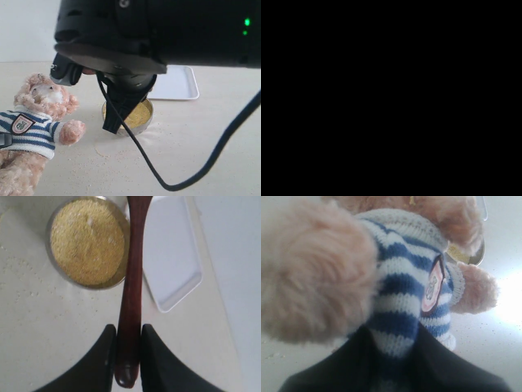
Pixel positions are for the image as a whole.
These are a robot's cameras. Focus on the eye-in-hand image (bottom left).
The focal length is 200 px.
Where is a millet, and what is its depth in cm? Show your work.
Location: (87, 240)
Opposite edges: (62, 208), (113, 275)
Span in the image = sqrt((113 - 62)^2 + (275 - 208)^2) = 84 px
Actual span ≈ 12.3 cm
Depth = focal length * actual span / span in the image = 200 * 12.3 / 84 = 29.3 cm
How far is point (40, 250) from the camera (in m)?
0.30
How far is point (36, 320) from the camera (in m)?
0.30
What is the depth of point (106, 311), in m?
0.38
